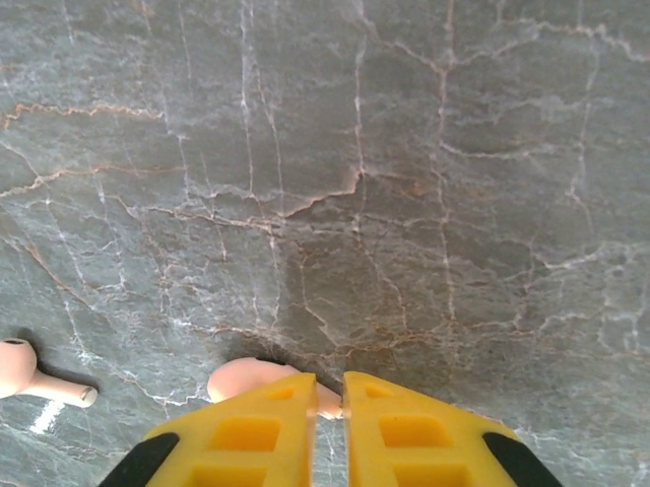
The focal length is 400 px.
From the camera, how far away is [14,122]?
8.9 centimetres

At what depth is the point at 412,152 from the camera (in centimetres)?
7.2

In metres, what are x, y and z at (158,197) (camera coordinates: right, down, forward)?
(-0.038, -0.010, 0.088)

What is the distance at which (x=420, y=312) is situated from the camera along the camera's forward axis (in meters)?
0.08

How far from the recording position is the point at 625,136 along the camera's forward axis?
6.3cm

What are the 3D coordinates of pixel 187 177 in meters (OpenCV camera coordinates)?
(-0.030, -0.013, 0.084)

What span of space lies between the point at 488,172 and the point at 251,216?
47 millimetres

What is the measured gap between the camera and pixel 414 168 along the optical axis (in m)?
0.07

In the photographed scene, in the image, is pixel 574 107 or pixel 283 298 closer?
pixel 574 107

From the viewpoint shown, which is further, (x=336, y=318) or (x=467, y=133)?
(x=336, y=318)

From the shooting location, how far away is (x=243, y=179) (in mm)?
81

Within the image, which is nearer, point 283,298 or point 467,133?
point 467,133

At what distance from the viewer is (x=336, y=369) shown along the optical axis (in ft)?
0.32

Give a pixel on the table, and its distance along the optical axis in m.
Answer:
(427, 203), 0.075 m

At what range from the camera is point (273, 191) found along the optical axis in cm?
8.1

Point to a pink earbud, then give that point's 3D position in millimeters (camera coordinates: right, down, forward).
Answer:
(242, 381), at (-21, 35, 97)

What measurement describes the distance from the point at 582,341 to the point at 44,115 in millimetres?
123

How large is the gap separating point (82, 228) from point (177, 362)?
0.140 feet

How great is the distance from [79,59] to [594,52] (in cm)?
9.3
